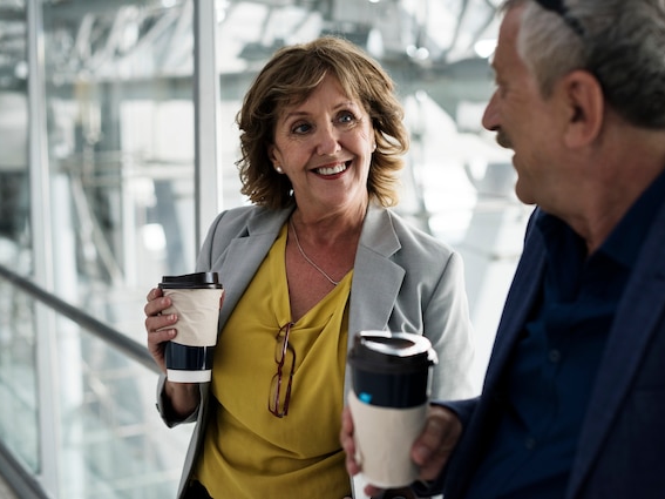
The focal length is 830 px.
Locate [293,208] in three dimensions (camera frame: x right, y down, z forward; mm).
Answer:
(-75, -79, 1602)

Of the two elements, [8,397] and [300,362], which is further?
[8,397]

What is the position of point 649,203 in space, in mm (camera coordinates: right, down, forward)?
(307, -44, 803)

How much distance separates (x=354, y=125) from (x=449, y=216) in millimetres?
3120

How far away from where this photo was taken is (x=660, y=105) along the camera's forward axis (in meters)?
0.78

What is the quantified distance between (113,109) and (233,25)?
5.20 meters

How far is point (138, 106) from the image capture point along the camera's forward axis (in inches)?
439

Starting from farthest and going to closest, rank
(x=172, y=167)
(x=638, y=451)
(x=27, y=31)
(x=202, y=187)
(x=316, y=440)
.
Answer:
(x=172, y=167) > (x=27, y=31) > (x=202, y=187) > (x=316, y=440) > (x=638, y=451)

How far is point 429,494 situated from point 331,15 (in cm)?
491

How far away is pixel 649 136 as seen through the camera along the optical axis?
79 cm

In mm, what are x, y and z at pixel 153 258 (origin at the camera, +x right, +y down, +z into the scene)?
(-2584, 135, 11950)

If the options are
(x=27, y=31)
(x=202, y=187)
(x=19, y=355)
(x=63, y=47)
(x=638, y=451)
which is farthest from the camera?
(x=63, y=47)

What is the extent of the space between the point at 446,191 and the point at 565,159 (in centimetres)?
423

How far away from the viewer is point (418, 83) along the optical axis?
517 cm

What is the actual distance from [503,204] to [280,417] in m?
3.93

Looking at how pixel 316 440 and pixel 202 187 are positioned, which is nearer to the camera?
pixel 316 440

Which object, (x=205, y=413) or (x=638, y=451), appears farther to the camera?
(x=205, y=413)

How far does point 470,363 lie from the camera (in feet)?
4.44

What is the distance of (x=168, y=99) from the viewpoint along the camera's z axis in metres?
11.2

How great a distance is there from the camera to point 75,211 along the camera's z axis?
38.0ft

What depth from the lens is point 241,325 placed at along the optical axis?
4.74 ft

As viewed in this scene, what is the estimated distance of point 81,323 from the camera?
2357mm

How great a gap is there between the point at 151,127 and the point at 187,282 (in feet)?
33.3
